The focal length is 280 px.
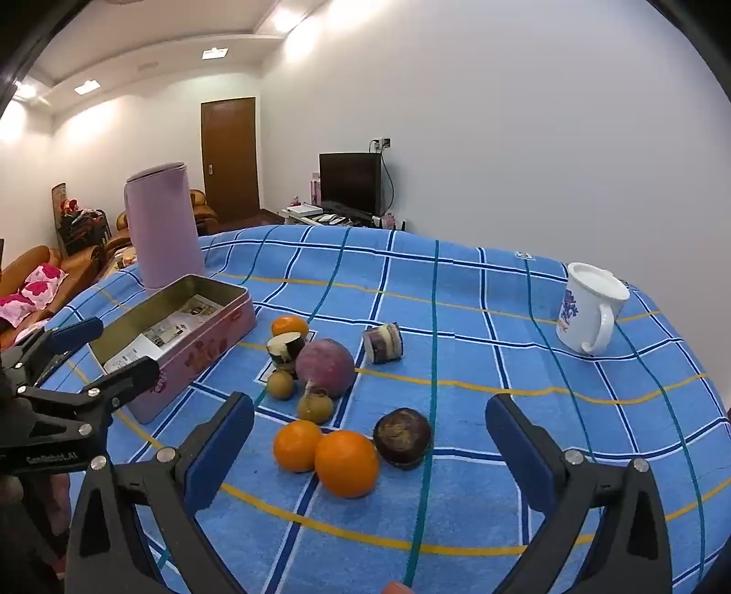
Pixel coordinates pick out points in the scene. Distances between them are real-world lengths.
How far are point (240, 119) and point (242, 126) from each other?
13.3 cm

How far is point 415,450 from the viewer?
0.590ft

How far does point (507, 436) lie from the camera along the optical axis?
3.30 inches

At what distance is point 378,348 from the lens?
271 mm

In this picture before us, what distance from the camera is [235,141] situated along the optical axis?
3369mm

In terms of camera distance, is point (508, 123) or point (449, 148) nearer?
point (508, 123)

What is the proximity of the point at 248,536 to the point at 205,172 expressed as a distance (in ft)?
15.140

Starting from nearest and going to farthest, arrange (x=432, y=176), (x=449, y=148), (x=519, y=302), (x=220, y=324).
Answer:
(x=220, y=324) → (x=519, y=302) → (x=449, y=148) → (x=432, y=176)

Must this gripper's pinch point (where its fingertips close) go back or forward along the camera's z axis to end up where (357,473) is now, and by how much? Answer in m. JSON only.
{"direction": "forward", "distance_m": 0.022}

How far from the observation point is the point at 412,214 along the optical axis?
173.4 centimetres

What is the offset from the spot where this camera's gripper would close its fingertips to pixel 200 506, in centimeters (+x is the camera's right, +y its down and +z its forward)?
(-5.0, 1.9, -7.3)

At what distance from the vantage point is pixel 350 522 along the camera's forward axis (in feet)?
0.481

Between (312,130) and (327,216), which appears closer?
(327,216)

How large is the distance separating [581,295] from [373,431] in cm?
28.6

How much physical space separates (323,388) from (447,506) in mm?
134

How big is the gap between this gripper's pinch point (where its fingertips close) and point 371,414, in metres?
0.110

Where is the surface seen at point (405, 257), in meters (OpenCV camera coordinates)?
(0.059, -0.090, 0.437)

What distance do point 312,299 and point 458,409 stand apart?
253mm

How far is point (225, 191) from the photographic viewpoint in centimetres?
367.5

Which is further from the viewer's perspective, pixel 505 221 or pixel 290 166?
pixel 290 166

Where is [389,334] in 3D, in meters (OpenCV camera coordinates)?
(0.021, 0.020, 0.277)

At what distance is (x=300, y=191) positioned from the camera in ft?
9.510

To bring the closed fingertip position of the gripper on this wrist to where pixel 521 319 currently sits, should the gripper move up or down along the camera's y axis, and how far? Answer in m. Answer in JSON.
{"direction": "up", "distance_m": 0.030}

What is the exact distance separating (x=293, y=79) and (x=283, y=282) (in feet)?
11.020

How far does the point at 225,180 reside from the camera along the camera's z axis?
11.781ft

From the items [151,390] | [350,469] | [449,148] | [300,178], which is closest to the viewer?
[350,469]

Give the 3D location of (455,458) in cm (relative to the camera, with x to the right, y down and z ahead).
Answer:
(6.6, 11.1, 18.8)
